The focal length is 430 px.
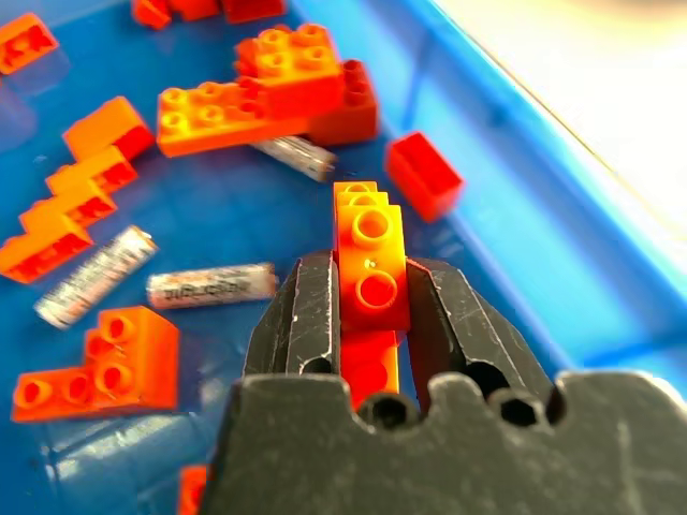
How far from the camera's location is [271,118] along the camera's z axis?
16.9 cm

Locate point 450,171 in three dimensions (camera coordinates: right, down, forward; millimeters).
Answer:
(41, -31, 154)

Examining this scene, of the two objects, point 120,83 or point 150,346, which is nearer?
point 150,346

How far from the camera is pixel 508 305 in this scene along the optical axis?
152 millimetres

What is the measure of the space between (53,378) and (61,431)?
2.5cm

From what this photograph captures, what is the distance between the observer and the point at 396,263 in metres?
0.103

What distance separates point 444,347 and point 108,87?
219mm

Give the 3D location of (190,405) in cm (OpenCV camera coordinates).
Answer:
(-5.1, 5.1, 14.6)

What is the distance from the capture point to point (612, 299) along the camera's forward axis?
139 mm

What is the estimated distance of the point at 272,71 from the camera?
0.156 metres

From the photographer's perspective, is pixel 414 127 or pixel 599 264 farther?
pixel 414 127

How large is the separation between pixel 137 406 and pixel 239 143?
10.7 centimetres

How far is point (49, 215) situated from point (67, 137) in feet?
0.125

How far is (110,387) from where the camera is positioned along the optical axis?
127mm

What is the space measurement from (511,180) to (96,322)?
167mm

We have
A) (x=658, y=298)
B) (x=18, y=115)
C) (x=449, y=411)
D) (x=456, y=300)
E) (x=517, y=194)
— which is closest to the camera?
(x=449, y=411)

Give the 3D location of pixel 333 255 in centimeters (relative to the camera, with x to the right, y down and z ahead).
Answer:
(-0.1, 0.0, 10.9)

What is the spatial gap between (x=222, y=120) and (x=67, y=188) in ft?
0.225

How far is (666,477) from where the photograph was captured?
4.6cm

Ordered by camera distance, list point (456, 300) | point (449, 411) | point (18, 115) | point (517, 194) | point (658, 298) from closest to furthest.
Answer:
point (449, 411) < point (456, 300) < point (658, 298) < point (517, 194) < point (18, 115)

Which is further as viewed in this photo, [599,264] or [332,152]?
[332,152]

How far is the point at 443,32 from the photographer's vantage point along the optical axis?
6.29 inches

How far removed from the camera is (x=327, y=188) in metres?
0.181
